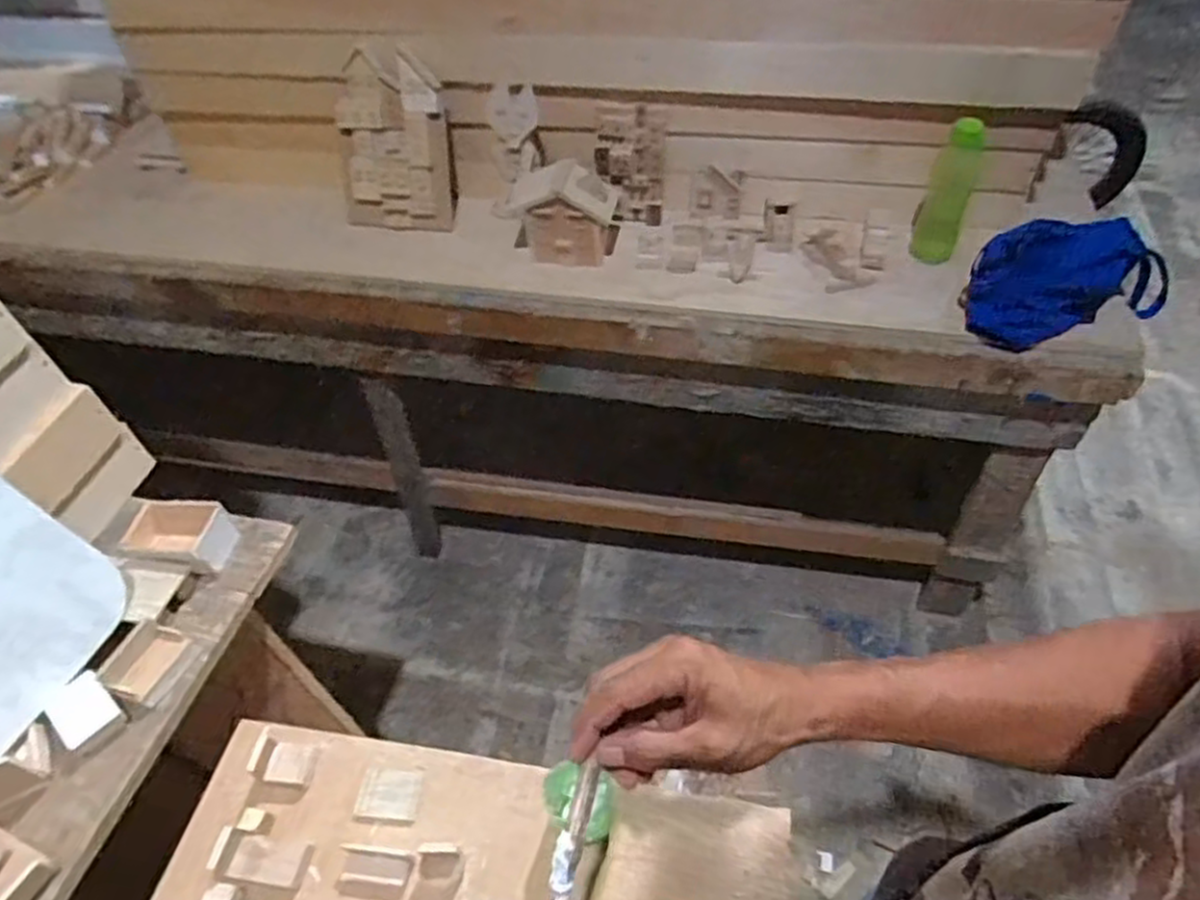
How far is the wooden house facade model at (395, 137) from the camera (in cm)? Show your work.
Endpoints: (383, 42), (403, 229)
True span ≈ 32.6 cm
Apparent span = √((403 - 383)² + (229 - 42)²) = 188 px
Focal length ≈ 750 px
Distance = focal length · true span / apparent span = 750 · 32.6 / 188 = 130.1 cm
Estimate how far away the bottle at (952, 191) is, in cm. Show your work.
Endpoints: (974, 117), (923, 263)
True span ≈ 24.6 cm
Apparent span = √((974 - 923)² + (263 - 117)²) = 155 px
Distance = focal length · true span / apparent span = 750 · 24.6 / 155 = 119.0 cm
